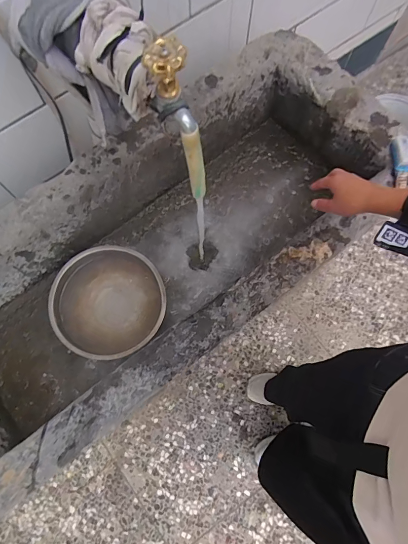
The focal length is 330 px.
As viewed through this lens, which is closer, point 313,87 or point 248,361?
point 313,87

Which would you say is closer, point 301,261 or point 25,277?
point 301,261

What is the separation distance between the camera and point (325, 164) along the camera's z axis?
0.902 metres

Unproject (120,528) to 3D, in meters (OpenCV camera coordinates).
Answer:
(-0.307, 0.944, 1.085)

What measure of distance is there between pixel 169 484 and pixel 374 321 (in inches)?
40.10

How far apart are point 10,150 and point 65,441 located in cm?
67.1

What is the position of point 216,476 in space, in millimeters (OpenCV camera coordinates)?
(44, 776, 1151)

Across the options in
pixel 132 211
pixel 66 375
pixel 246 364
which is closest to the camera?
pixel 66 375

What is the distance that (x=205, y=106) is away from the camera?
30.11 inches

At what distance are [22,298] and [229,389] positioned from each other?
81.9cm

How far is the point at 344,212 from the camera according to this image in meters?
0.539

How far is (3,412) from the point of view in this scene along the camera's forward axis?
2.310ft

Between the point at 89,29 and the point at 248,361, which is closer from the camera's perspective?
the point at 89,29

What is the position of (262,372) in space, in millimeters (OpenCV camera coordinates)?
(229, 412, 1266)

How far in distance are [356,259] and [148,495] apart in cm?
125.9

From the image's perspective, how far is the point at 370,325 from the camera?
132.3 centimetres

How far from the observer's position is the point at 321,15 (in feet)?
3.970

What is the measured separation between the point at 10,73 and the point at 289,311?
3.718 feet

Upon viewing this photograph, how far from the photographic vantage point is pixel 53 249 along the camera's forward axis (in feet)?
2.449

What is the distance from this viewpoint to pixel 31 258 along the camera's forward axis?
28.36 inches

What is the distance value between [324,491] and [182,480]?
0.801 metres

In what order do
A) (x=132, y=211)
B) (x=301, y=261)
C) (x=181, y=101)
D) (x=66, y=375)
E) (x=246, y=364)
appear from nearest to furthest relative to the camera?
(x=181, y=101)
(x=301, y=261)
(x=66, y=375)
(x=132, y=211)
(x=246, y=364)

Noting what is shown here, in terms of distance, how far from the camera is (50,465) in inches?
20.55
